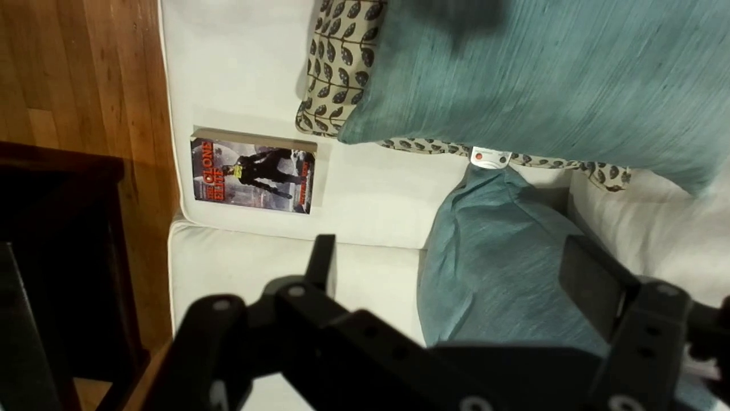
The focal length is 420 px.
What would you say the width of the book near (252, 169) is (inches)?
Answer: 4.3 inches
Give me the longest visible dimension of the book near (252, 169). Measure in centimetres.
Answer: 17.0 centimetres
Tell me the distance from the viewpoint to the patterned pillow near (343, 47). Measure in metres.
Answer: 0.438 metres
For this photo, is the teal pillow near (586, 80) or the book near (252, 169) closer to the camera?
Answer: the teal pillow
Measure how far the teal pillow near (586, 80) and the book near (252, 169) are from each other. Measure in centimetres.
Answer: 43.7 centimetres
